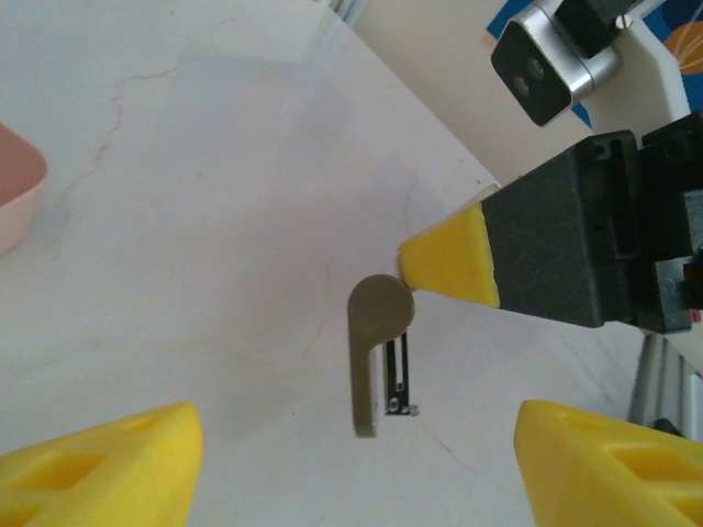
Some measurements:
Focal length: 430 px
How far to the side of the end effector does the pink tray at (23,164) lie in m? Left by 0.153 meters.
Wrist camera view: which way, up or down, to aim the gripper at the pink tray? Up.
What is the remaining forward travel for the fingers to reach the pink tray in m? About 0.126 meters.
